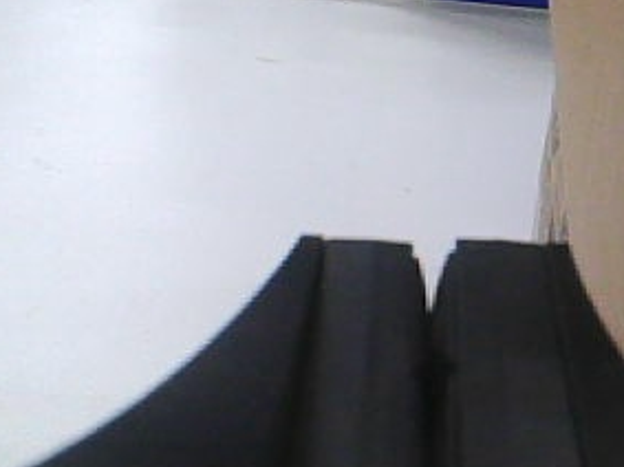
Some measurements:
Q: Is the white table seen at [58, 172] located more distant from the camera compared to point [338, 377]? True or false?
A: true
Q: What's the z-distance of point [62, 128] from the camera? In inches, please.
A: Maybe 22.2 inches.
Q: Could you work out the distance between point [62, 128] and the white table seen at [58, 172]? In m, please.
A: It comes to 0.044 meters.
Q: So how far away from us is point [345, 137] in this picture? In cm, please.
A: Close to 56.9 centimeters.
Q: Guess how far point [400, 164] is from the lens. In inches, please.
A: It's about 21.6 inches away.
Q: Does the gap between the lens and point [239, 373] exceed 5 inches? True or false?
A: false
